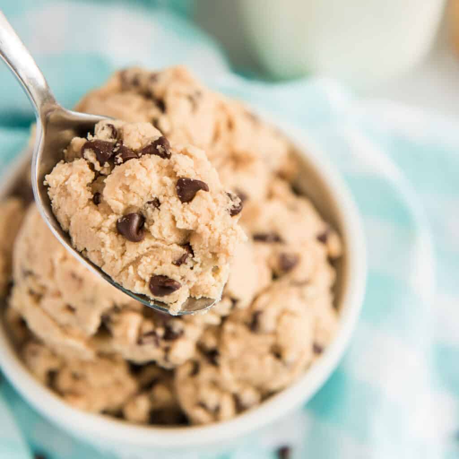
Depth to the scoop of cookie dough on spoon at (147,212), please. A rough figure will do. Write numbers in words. two hundred twenty-three millimetres
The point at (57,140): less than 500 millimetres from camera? yes
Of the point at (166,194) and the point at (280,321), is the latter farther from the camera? yes
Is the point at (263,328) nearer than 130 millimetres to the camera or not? no
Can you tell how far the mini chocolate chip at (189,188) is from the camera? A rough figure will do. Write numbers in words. two hundred sixteen millimetres
